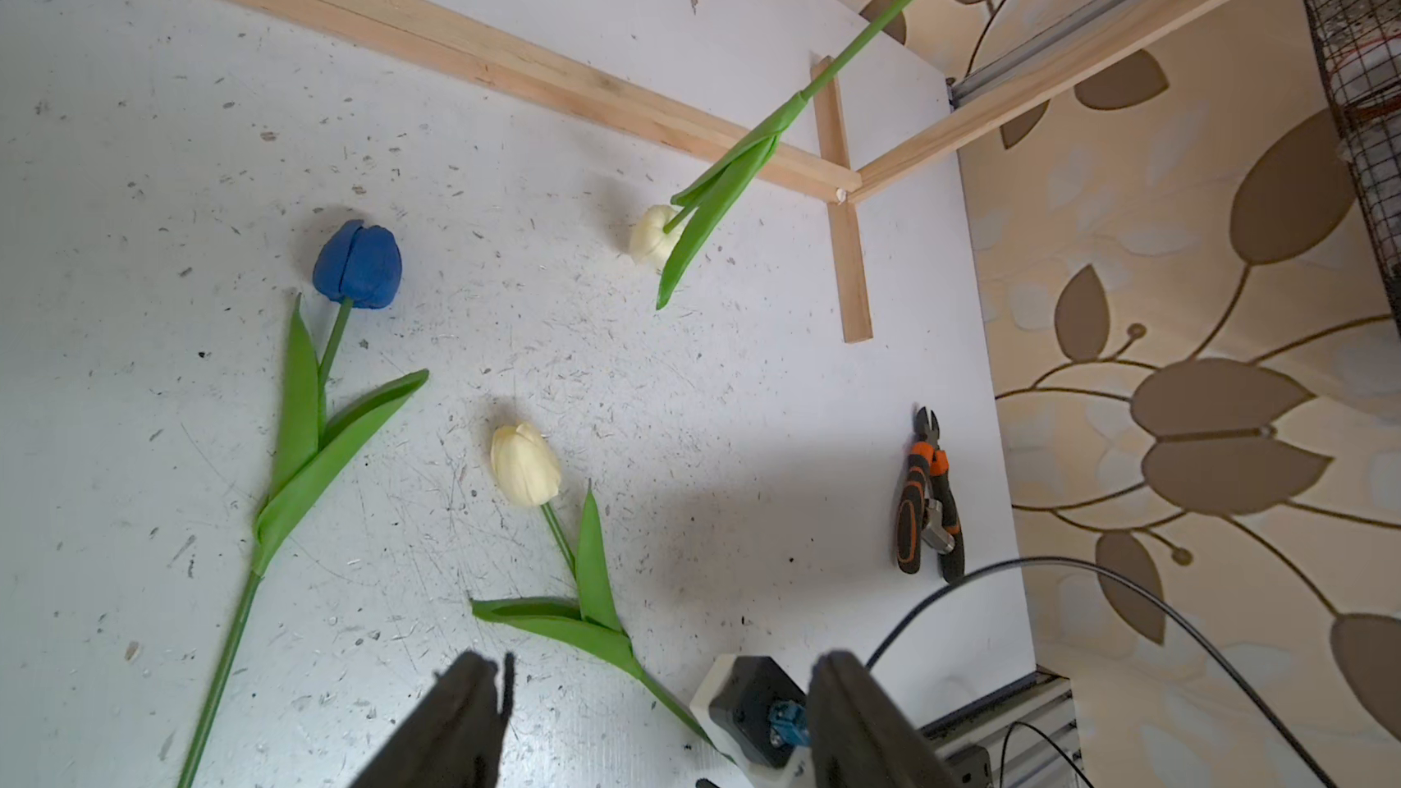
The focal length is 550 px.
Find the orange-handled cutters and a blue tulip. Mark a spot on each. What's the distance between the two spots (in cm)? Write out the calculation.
Orange-handled cutters: at (931, 500), depth ≈ 52.9 cm
Blue tulip: at (359, 277), depth ≈ 26.7 cm
Offset in the image plane ≈ 44.0 cm
Depth offset = 52.9 − 26.7 = 26.2 cm
Straight-line distance = √(offset in the image plane² + depth offset²) = √(44.0² + 26.2²) = 51.2 cm
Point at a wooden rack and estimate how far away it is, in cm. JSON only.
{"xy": [840, 217], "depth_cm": 53.2}
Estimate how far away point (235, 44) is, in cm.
28.2
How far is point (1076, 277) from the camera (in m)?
0.686
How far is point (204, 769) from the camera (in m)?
0.229
